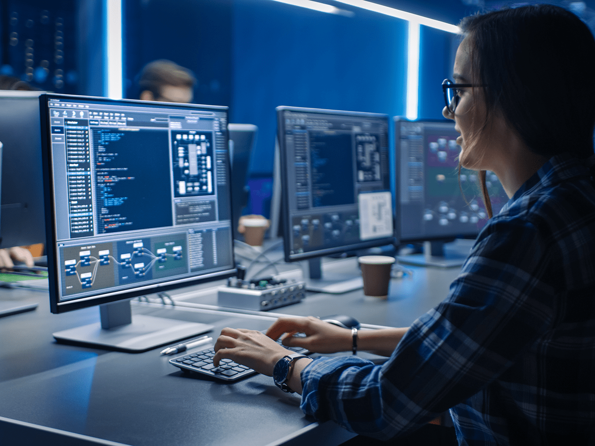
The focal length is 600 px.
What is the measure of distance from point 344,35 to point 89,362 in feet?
12.6

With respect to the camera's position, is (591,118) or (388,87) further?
(388,87)

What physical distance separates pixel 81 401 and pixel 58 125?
0.51 meters

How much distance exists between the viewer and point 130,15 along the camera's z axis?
332cm

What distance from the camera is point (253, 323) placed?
4.66ft

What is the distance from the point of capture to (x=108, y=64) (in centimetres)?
323

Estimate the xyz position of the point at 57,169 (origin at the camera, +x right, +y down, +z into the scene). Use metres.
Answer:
(-0.44, -0.10, 1.11)

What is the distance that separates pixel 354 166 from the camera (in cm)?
194

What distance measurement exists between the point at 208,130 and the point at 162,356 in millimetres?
533

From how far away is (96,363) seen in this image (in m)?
1.13

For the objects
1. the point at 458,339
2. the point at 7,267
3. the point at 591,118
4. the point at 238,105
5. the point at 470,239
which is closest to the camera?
the point at 458,339

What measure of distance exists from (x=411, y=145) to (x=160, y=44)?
1.94 m

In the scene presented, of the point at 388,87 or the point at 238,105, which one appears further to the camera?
the point at 388,87

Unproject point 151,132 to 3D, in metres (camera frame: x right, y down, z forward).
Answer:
(-0.31, -0.19, 1.27)

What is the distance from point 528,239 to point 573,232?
0.25 ft

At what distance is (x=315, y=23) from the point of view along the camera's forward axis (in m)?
4.32

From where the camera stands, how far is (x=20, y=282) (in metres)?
1.87

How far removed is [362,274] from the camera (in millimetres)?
1799

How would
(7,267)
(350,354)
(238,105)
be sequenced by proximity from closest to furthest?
1. (350,354)
2. (7,267)
3. (238,105)

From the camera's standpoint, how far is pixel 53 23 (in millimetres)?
3210

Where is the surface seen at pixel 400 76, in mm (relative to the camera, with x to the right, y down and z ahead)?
(883, -1252, 5082)

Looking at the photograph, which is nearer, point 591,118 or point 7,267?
point 591,118

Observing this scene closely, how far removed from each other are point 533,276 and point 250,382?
511mm
